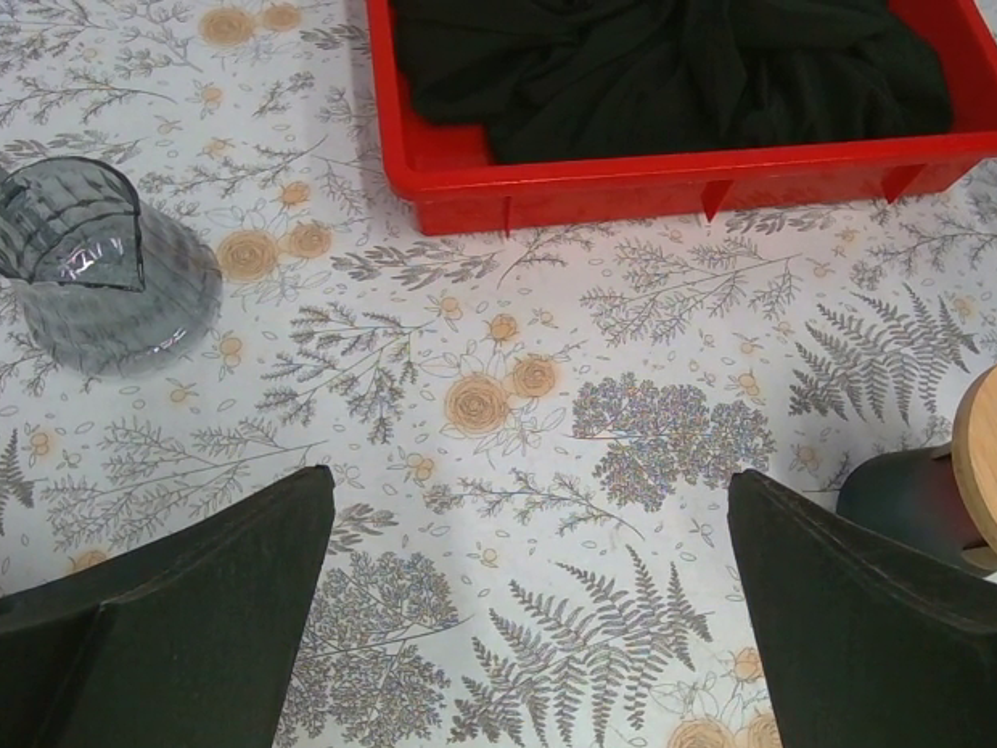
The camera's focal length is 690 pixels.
Input: Which way is the red tray at [470, 193], left or right of the gripper jaws? Answer in JSON.
Output: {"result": "left"}
Input: Along the approach axis, how far is the red tray at [470, 193] ahead of the jaws? Measure in centimetres. Roughly is fine. Answer in JSON.
Output: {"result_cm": 27}
